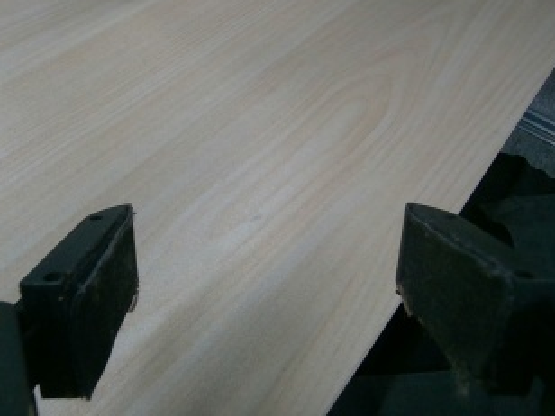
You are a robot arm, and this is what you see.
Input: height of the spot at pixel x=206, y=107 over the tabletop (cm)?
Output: 0.0
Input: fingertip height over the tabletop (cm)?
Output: 3.3
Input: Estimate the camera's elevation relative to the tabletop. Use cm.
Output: 13.2
